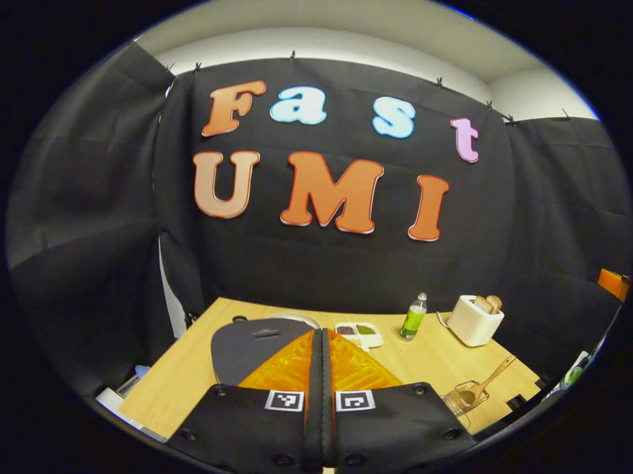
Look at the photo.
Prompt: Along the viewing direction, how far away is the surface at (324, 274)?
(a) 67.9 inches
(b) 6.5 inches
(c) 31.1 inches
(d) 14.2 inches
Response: c

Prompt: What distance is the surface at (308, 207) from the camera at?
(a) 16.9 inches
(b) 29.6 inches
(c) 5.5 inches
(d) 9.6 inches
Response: b

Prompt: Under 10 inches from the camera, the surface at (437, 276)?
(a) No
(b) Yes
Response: a

